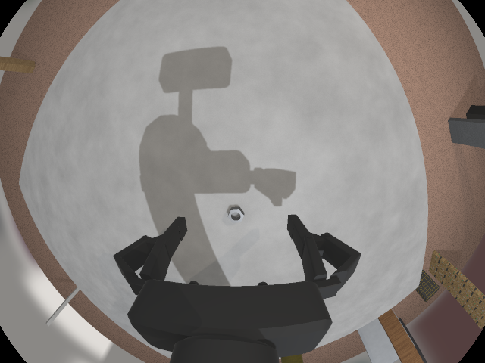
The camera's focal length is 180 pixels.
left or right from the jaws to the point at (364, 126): Right.
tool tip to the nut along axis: 1.3 in.
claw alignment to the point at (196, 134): 1.7 in left, 3.3 in up.
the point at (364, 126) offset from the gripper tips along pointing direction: 1.3 in.
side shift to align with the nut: 0.2 in left.
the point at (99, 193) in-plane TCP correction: 8.2 in left, 0.4 in up.
